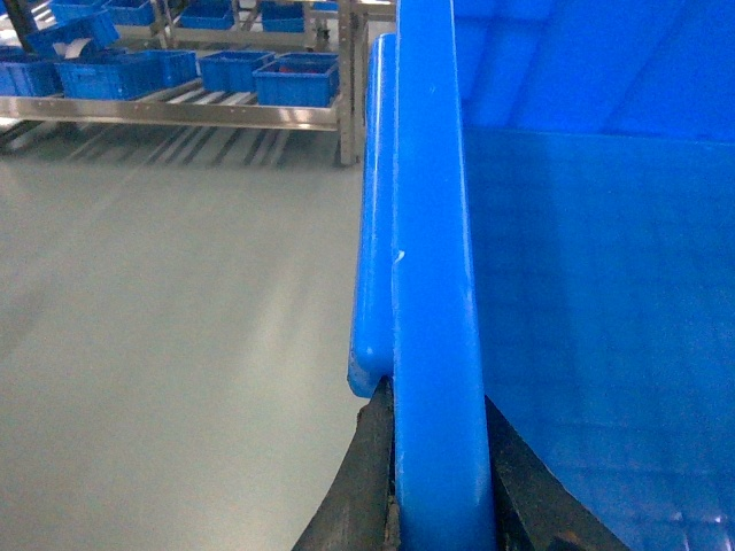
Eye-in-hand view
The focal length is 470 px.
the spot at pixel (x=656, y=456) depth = 0.233 metres
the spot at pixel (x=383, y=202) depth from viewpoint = 0.108 metres
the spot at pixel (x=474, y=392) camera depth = 0.077 metres
